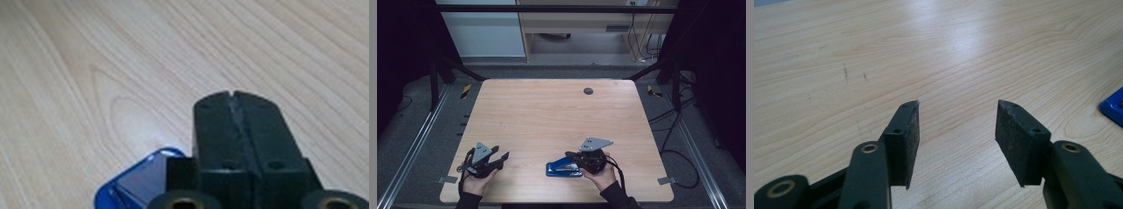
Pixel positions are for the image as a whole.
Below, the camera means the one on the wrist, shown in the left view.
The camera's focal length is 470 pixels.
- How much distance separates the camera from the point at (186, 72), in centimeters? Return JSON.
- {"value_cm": 27.0}
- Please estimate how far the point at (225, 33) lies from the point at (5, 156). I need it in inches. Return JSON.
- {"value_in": 5.7}
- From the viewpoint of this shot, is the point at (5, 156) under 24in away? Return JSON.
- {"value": true}
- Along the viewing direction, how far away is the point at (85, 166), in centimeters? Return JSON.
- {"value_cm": 23.8}
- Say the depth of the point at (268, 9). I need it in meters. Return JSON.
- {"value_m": 0.295}
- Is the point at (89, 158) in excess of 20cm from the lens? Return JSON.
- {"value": true}
